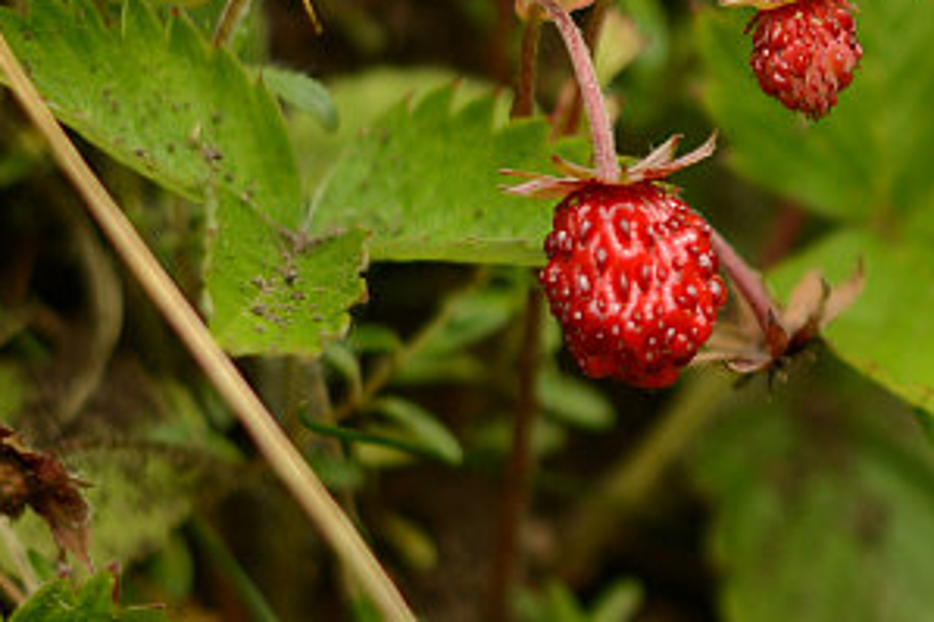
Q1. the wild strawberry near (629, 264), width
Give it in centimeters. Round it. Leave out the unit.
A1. 1

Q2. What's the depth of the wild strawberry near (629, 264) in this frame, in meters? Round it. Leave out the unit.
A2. 0.13

